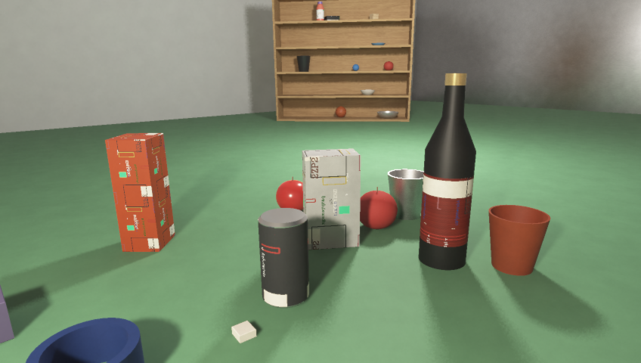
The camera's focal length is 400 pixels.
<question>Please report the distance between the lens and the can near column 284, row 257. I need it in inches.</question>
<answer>20.0 inches</answer>
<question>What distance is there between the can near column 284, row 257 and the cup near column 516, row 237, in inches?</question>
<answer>13.6 inches</answer>
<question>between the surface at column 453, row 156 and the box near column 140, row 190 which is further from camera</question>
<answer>The box near column 140, row 190</answer>
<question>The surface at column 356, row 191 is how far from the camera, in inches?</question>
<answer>27.0 inches</answer>
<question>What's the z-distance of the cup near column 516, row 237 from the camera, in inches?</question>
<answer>23.1 inches</answer>
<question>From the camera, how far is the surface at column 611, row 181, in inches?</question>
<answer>43.9 inches</answer>
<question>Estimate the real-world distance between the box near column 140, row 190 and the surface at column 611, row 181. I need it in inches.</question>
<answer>47.7 inches</answer>
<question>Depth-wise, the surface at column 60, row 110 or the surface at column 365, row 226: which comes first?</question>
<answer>The surface at column 365, row 226</answer>
